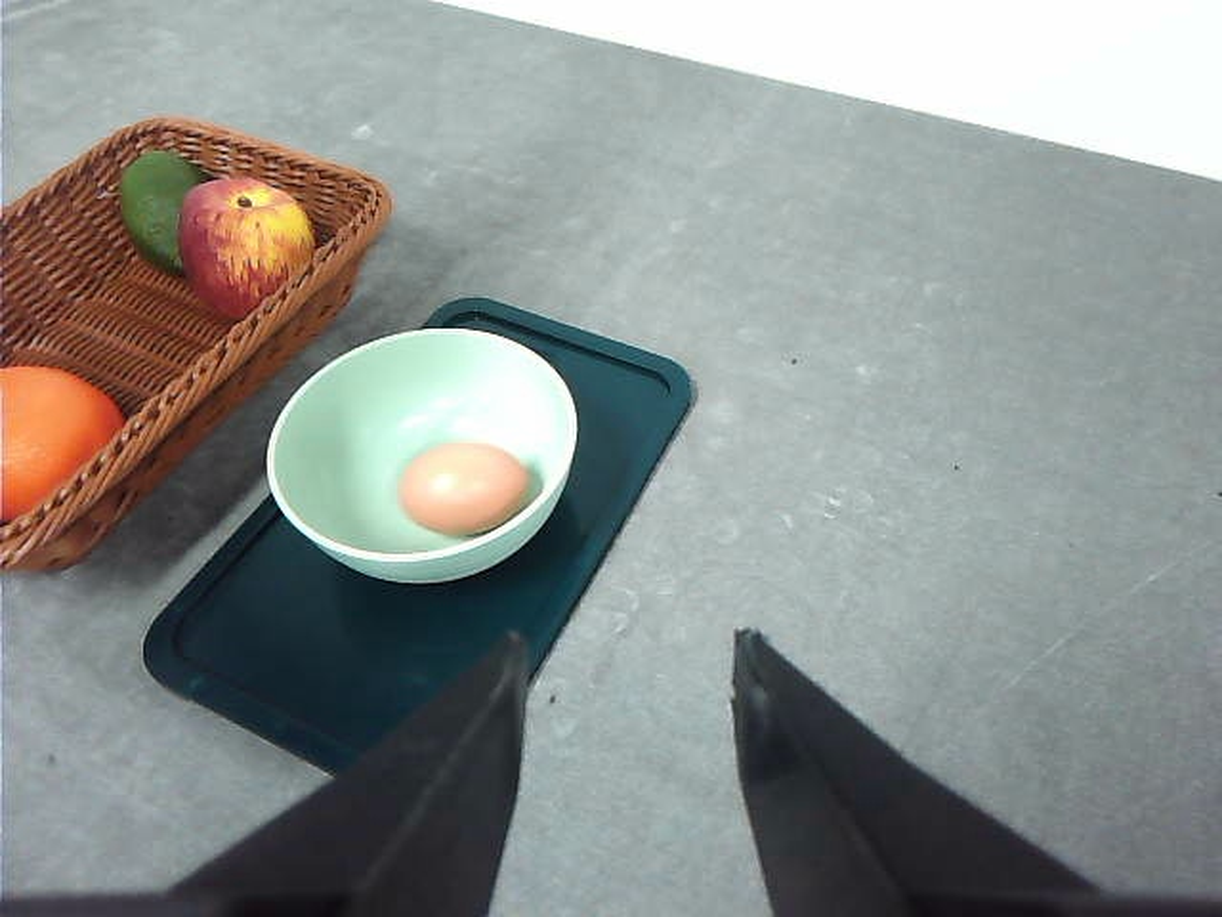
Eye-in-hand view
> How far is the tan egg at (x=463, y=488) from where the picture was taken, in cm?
I'd say 39 cm.
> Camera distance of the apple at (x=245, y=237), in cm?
It's about 45 cm away.
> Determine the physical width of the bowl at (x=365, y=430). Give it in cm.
Roughly 13 cm.
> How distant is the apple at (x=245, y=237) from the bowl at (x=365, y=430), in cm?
approx 13 cm
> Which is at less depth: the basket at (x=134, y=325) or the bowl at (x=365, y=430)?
It looks like the bowl is nearer.
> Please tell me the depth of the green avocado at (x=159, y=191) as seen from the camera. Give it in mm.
Maybe 493 mm.
